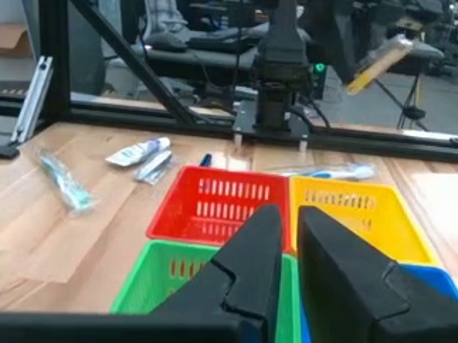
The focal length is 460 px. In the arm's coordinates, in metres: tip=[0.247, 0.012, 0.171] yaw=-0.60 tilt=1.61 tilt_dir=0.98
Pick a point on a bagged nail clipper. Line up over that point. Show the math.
Bagged nail clipper: at (78, 199)
Going straight down, the gripper lands: below the image
Offset right in the image: about -0.189 m
Offset up in the image: about 0.364 m
Image right, in the arm's axes = (cos(yaw), sin(yaw)) = (cos(-0.60), sin(-0.60)) = (0.825, -0.565)
Image up, in the arm's axes = (-sin(yaw), cos(yaw)) = (0.565, 0.825)
Move = offset right * image right + offset up * image up = -0.189 * (0.825, -0.565) + 0.364 * (0.565, 0.825) = (0.050, 0.407) m
Goal = tip + move = (0.247, 0.012) + (0.050, 0.407) = (0.297, 0.419) m
Distance to move = sqrt(0.050^2 + 0.407^2) = 0.410 m
Lined up before moving (within 0.02 m)? 0.410 >= 0.02, so no
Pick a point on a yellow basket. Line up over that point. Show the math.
Yellow basket: at (362, 204)
Going straight down, the gripper lands: below the image
Offset right in the image: about 0.118 m
Offset up in the image: about 0.348 m
Image right, in the arm's axes = (cos(yaw), sin(yaw)) = (cos(-0.60), sin(-0.60)) = (0.825, -0.565)
Image up, in the arm's axes = (-sin(yaw), cos(yaw)) = (0.565, 0.825)
Move = offset right * image right + offset up * image up = 0.118 * (0.825, -0.565) + 0.348 * (0.565, 0.825) = (0.294, 0.220) m
Goal = tip + move = (0.247, 0.012) + (0.294, 0.220) = (0.541, 0.232) m
Distance to move = sqrt(0.294^2 + 0.220^2) = 0.367 m
Lined up before moving (within 0.02 m)? 0.367 >= 0.02, so no
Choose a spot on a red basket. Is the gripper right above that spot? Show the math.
Red basket: at (214, 197)
Going straight down, the gripper lands: below the image
Offset right in the image: about -0.039 m
Offset up in the image: about 0.350 m
Image right, in the arm's axes = (cos(yaw), sin(yaw)) = (cos(-0.60), sin(-0.60)) = (0.825, -0.565)
Image up, in the arm's axes = (-sin(yaw), cos(yaw)) = (0.565, 0.825)
Move = offset right * image right + offset up * image up = -0.039 * (0.825, -0.565) + 0.350 * (0.565, 0.825) = (0.166, 0.311) m
Goal = tip + move = (0.247, 0.012) + (0.166, 0.311) = (0.413, 0.323) m
Distance to move = sqrt(0.166^2 + 0.311^2) = 0.353 m
Lined up (within 0.02 m)? 0.353 >= 0.02, so no
